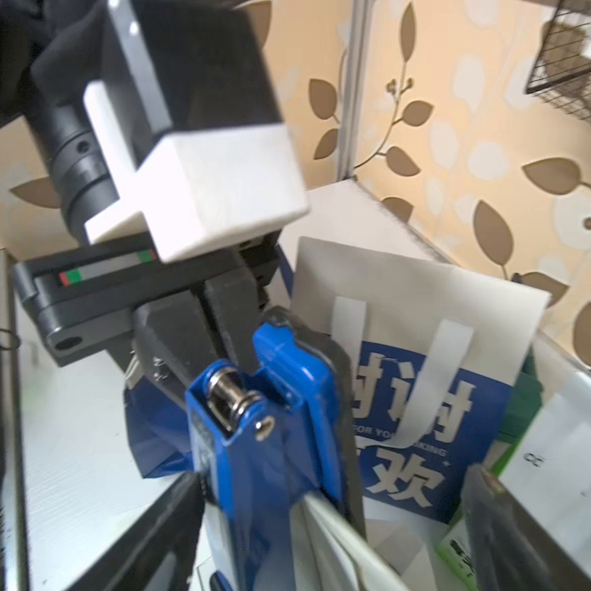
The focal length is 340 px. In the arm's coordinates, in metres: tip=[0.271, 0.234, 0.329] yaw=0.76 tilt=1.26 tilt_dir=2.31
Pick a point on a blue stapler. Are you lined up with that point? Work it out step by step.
Blue stapler: at (253, 446)
Spot straight below the gripper: (329, 490)
Error right in the image ≈ -0.020 m
Error up in the image ≈ 0.002 m
Image right, in the arm's axes = (cos(yaw), sin(yaw)) = (cos(0.76), sin(0.76)) = (0.725, 0.689)
Image up, in the arm's axes = (-sin(yaw), cos(yaw)) = (-0.689, 0.725)
Move = error right * image right + error up * image up = -0.020 * (0.725, 0.689) + 0.002 * (-0.689, 0.725) = (-0.016, -0.012) m
Goal = tip + move = (0.271, 0.234) + (-0.016, -0.012) = (0.255, 0.222) m
Distance to move = sqrt((-0.016)^2 + (-0.012)^2) = 0.02000 m
Lined up (within 0.02 m)? 0.02000 >= 0.02, so no
